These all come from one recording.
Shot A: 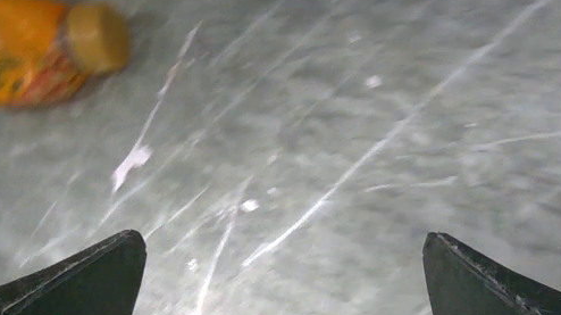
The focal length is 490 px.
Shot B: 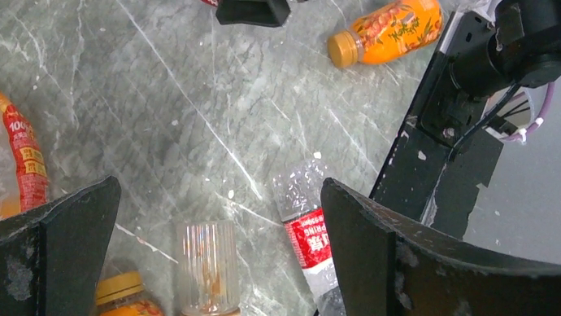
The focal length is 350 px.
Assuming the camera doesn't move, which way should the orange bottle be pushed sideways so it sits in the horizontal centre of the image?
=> left
